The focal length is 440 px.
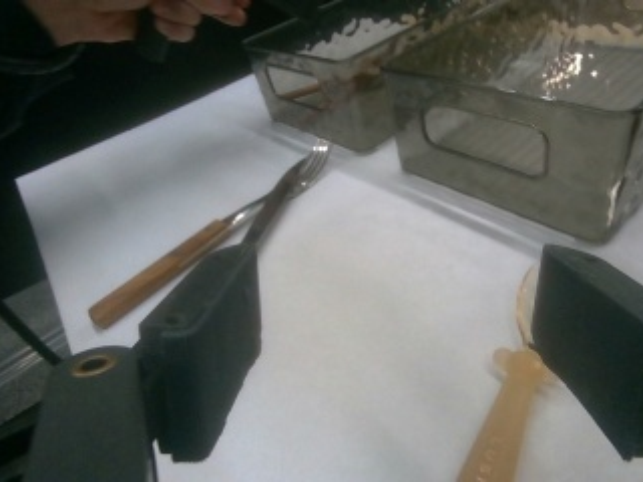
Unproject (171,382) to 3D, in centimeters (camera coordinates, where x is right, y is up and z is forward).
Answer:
(-2.2, -2.1, 6.8)

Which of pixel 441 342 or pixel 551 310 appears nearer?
pixel 551 310

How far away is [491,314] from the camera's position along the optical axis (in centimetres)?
20.6

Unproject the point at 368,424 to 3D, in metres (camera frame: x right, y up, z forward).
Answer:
(0.020, -0.077, 0.181)

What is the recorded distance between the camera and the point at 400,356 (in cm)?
20.2

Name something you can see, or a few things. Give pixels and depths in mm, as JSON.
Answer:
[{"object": "pale wooden spoon", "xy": [507, 414], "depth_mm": 161}]

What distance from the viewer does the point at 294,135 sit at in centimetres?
40.6

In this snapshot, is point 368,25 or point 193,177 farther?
point 368,25

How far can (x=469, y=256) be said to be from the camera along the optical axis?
238 millimetres

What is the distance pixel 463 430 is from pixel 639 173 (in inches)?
6.03

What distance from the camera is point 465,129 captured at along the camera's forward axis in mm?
335

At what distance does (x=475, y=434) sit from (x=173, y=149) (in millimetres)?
385

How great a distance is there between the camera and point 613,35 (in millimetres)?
377

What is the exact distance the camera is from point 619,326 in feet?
0.23

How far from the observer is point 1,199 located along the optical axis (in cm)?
121.7

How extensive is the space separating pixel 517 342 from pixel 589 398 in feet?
0.39

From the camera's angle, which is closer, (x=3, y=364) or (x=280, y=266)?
(x=280, y=266)

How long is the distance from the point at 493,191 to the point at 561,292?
17.8cm
